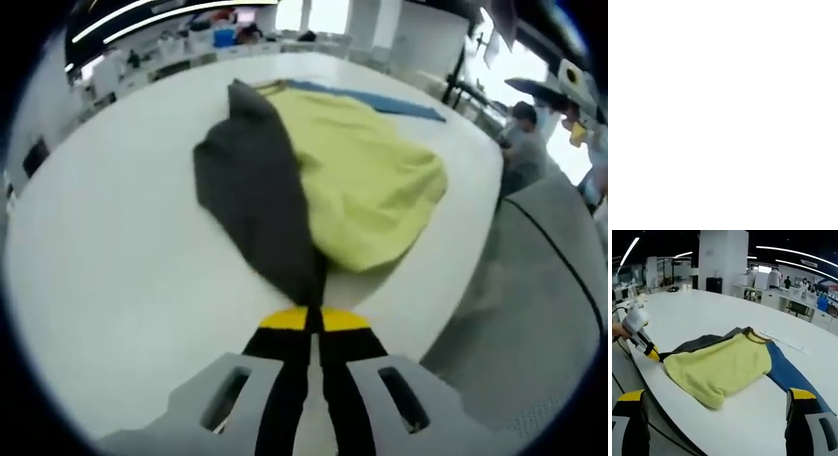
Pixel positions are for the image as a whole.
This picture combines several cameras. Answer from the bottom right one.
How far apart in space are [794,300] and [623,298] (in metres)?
5.945

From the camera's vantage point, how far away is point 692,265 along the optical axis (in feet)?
10.016

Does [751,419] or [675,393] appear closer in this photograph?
[751,419]

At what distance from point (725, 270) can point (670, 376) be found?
2920 millimetres

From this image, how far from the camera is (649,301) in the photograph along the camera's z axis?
3.527ft

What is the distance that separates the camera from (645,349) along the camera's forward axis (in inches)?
12.57

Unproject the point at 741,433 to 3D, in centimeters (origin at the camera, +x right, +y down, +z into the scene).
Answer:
(4.0, 20.8, 21.8)

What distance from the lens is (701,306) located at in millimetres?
935

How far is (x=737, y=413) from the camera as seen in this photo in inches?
10.47

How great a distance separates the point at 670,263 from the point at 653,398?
6.729 meters

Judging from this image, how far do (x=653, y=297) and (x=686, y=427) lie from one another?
1.516 m

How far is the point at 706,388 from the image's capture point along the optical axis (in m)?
0.295

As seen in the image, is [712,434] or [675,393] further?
[675,393]

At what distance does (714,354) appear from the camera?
44.6 centimetres

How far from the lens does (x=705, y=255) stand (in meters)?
2.675

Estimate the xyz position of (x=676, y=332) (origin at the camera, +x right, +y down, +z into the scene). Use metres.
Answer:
(-0.242, -0.054, 0.568)

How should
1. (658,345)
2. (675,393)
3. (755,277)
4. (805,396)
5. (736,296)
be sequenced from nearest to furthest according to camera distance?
(805,396)
(675,393)
(658,345)
(755,277)
(736,296)
